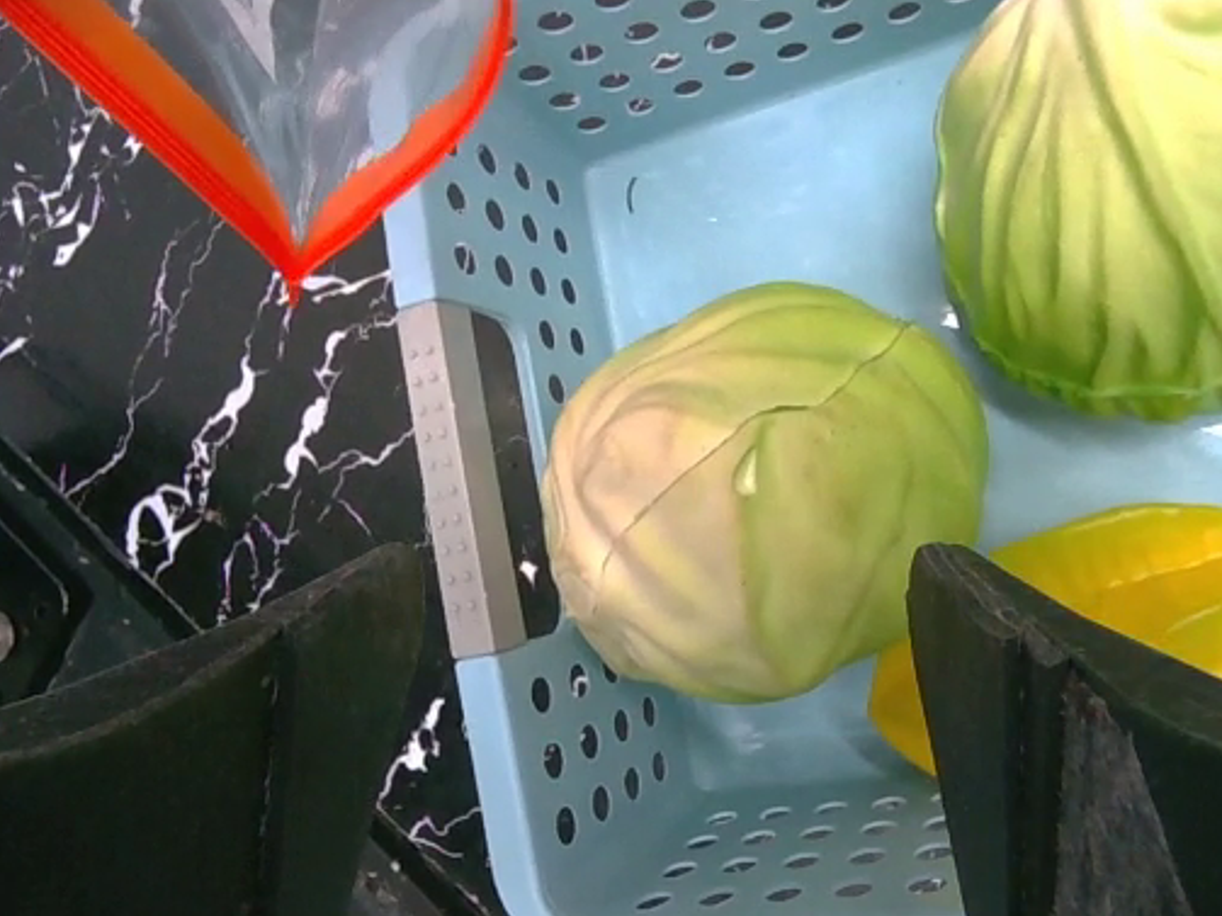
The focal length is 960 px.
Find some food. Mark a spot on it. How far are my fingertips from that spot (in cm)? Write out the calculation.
Where the fingertips would meet: at (666, 561), depth ≈ 14.9 cm
Food: at (751, 475), depth ≈ 17.0 cm
Ahead = object depth − fingertip depth = 17.0 − 14.9 = 2.1 cm
Right of the fingertips ≈ 1.4 cm
Down from the fingertips ≈ -1.3 cm
Total distance = √(ahead² + right² + down²) = √(2.1² + 1.4² + (-1.3)²) = 2.8 cm
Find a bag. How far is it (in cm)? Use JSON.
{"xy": [234, 6], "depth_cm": 13.5}
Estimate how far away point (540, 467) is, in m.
0.235
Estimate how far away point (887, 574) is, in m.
0.178
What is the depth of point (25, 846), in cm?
6.0
